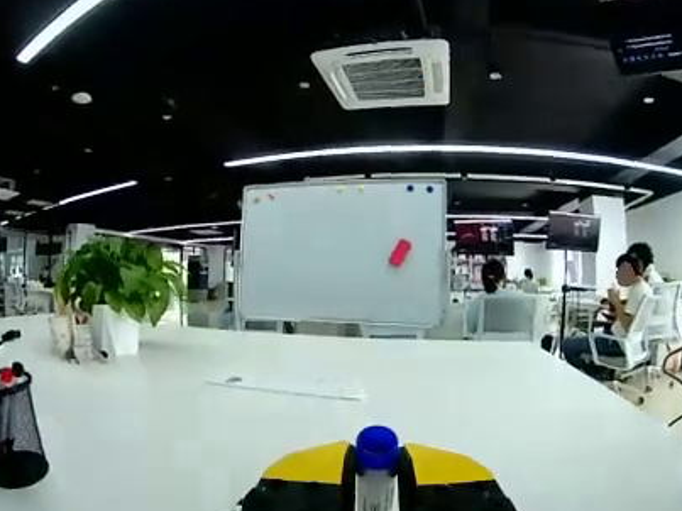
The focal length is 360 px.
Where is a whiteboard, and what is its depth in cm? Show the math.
Position in the image: (315, 239)
Edge pixels: (342, 181), (342, 322)
Span in the image = 322 − 181 = 141 px
Real span ≈ 58.5 cm
Depth = focal length × real span / span in the image = 360 × 58.5 / 141 = 149.4 cm
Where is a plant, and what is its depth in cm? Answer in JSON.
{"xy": [124, 273], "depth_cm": 68.1}
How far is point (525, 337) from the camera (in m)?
2.389
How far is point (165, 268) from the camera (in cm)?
83.5
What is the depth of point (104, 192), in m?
4.371
